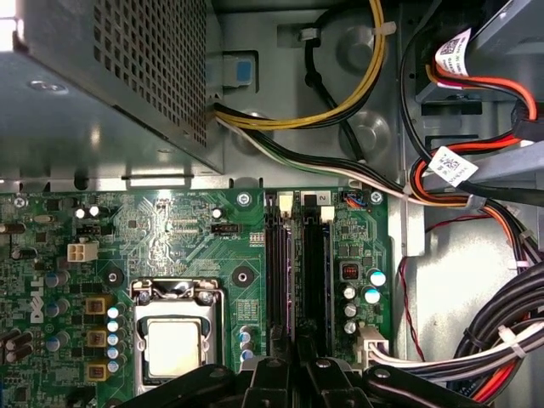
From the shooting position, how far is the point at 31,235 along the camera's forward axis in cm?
19.6

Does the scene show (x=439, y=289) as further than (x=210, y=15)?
Yes

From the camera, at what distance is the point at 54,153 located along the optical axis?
0.127 m

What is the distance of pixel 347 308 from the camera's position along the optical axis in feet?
0.568

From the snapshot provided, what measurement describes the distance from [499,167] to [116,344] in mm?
199

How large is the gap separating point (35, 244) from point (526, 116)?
0.803 ft

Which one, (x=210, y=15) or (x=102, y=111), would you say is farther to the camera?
(x=210, y=15)

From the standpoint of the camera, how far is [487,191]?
0.121 meters

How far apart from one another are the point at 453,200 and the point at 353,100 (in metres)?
0.068

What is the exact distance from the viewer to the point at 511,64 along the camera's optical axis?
14.0cm

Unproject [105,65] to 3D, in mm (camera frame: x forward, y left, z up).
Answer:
(73, 36, 31)

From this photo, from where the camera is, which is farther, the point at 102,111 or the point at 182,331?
the point at 182,331

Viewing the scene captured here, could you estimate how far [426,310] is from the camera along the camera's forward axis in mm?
194

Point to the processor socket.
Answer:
[174, 344]

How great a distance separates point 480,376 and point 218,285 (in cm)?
12.7

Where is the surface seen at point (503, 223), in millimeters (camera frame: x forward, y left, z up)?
(152, -106, -7)

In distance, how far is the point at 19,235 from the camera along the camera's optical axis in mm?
196

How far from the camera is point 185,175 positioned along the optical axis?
194mm
